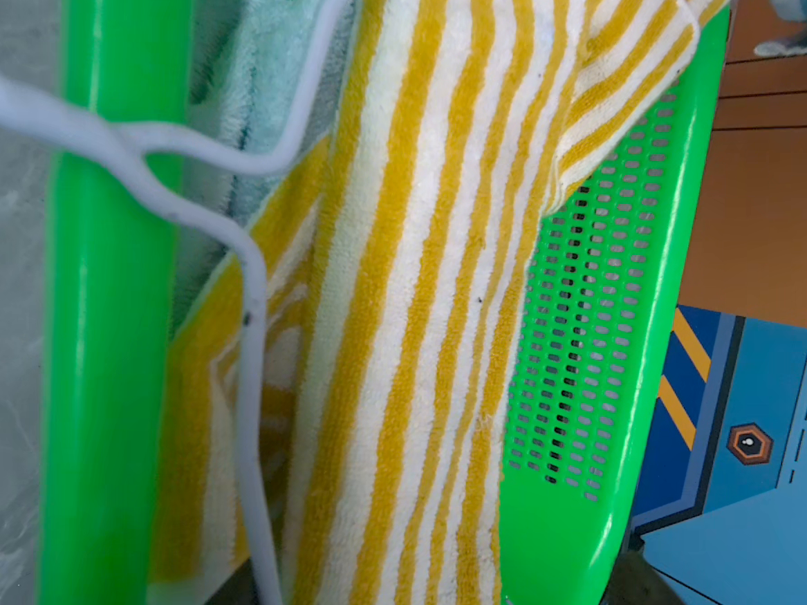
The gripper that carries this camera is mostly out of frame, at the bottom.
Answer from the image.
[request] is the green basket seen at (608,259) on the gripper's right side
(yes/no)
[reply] yes
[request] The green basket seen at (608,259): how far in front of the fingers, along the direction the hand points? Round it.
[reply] 19 centimetres
